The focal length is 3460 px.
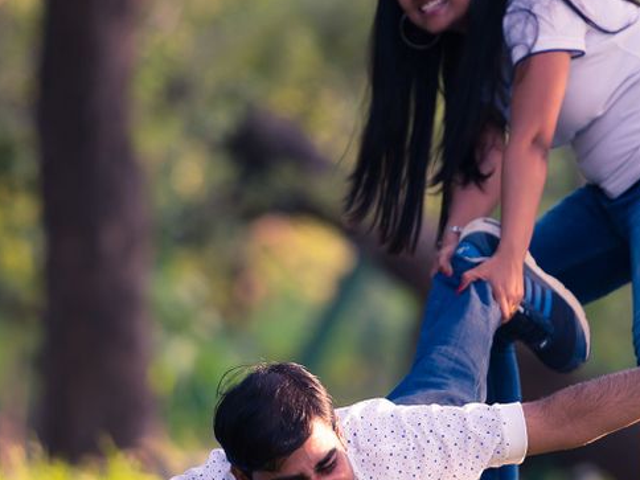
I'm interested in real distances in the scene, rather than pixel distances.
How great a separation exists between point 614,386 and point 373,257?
22602 mm

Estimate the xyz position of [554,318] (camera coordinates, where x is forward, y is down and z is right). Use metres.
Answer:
(9.70, 0.22, 0.66)

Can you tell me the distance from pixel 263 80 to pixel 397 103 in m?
26.4

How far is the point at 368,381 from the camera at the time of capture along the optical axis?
68.7 m

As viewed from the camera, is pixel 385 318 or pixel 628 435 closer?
pixel 628 435

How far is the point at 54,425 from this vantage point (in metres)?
24.0

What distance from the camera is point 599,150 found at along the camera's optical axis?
32.6 ft

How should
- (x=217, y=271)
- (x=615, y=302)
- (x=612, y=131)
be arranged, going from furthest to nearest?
(x=217, y=271) > (x=615, y=302) > (x=612, y=131)

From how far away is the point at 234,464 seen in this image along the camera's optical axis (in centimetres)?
833

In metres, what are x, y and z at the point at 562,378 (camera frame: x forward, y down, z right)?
(28.10, 1.12, 1.96)

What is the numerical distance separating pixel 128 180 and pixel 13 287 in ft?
50.1

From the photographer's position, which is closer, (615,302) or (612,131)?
(612,131)

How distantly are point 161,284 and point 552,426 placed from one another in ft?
103

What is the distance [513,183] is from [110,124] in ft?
47.6

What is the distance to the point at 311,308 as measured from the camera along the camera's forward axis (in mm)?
79837

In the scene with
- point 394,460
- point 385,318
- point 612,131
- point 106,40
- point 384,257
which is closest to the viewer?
point 394,460

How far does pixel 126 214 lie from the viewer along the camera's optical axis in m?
24.0

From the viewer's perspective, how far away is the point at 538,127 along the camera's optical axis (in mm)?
9534

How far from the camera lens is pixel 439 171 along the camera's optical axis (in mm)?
10299

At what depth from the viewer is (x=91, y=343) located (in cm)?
2385

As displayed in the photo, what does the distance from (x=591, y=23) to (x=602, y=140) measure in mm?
355

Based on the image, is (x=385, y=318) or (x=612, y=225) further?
(x=385, y=318)

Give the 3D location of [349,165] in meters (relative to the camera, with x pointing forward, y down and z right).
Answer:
(31.48, -0.67, 0.27)
